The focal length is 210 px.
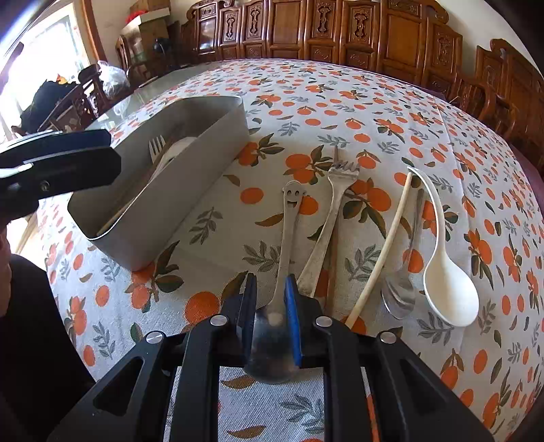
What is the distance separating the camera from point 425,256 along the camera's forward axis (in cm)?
13.6

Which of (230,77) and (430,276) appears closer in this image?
(430,276)

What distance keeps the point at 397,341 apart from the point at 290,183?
0.157 metres

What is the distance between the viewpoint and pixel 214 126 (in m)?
0.165

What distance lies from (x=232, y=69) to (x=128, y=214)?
622 mm

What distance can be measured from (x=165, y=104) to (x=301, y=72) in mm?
341

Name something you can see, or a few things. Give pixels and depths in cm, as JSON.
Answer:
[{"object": "smiley spoon", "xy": [289, 218], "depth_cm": 16.7}, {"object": "fork", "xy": [332, 218], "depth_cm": 15.9}]

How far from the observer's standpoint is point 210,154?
0.578 feet

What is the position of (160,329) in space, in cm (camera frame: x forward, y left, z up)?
(12.4, 8.0, -7.2)

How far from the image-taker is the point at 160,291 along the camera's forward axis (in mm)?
141

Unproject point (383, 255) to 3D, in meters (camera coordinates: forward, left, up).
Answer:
(0.138, -0.083, -0.019)

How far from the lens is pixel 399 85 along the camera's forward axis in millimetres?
377

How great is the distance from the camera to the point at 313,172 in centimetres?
19.5

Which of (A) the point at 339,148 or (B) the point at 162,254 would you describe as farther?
(A) the point at 339,148

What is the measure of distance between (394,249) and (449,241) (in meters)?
0.068

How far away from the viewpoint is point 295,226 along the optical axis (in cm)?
16.3

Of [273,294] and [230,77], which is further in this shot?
[230,77]

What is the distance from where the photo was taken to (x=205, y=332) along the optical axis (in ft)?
0.227
